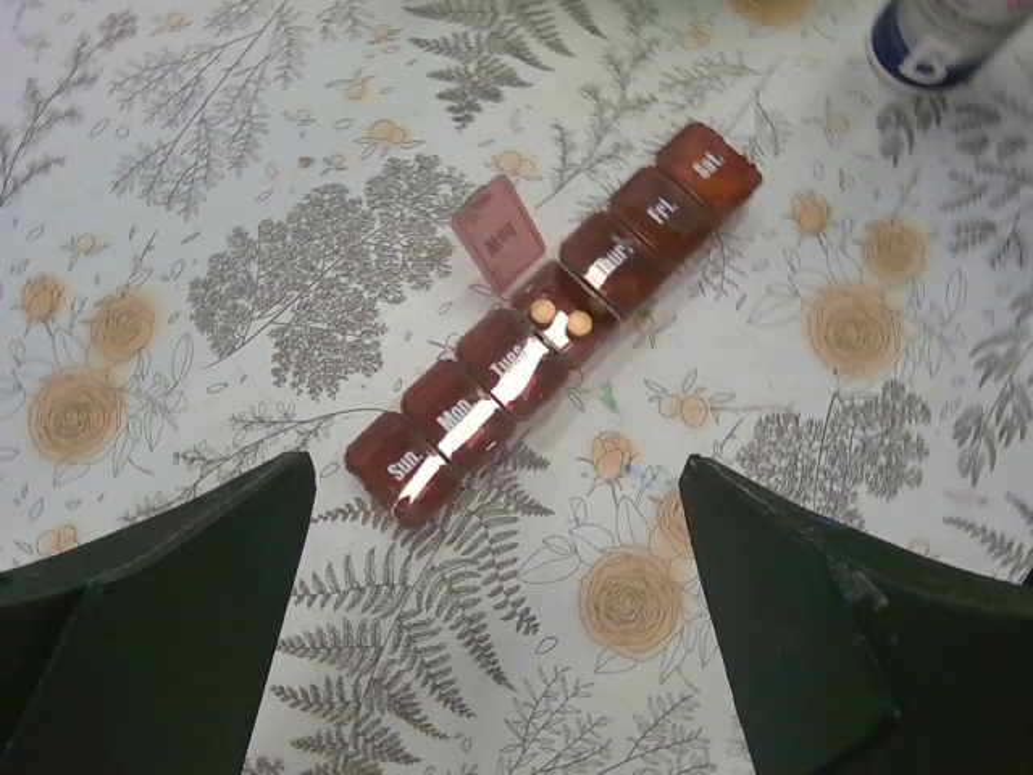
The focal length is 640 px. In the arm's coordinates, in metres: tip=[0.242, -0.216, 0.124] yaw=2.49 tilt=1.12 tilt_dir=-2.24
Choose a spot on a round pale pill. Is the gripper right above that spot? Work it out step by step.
Round pale pill: pixel (578, 323)
Going straight down, the gripper lands at: (493, 502)
Error right in the picture ~ 0.032 m
Error up in the picture ~ 0.066 m
Picture right, in the arm's axes = (cos(yaw), sin(yaw)) = (cos(2.49), sin(2.49)) = (-0.795, 0.606)
Picture up, in the arm's axes = (-sin(yaw), cos(yaw)) = (-0.606, -0.795)
Move = error right * picture right + error up * picture up = 0.032 * (-0.795, 0.606) + 0.066 * (-0.606, -0.795) = (-0.065, -0.033) m
New position = tip + move = (0.242, -0.216) + (-0.065, -0.033) = (0.177, -0.249) m
Length of the move = sqrt((-0.065)**2 + (-0.033)**2) = 0.073 m
Lined up (within 0.02 m)? 0.073 >= 0.02, so no
